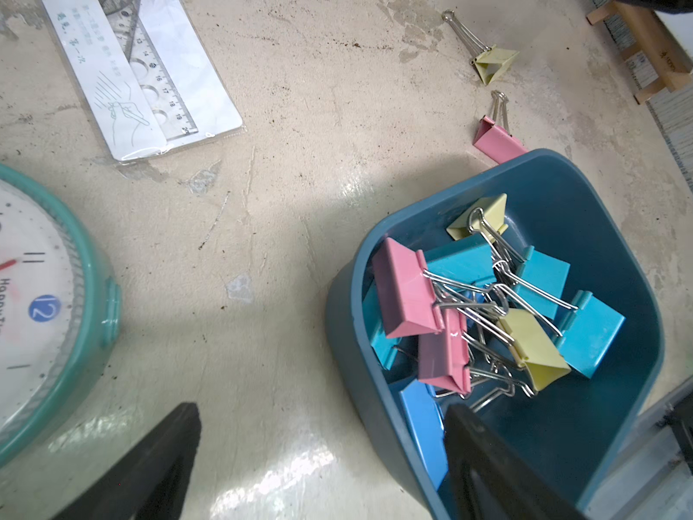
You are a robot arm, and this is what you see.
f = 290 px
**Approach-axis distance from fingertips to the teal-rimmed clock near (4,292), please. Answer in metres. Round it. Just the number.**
0.03

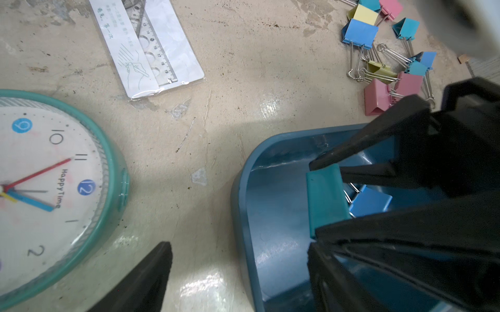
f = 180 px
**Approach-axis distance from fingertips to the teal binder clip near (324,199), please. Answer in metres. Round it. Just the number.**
0.04

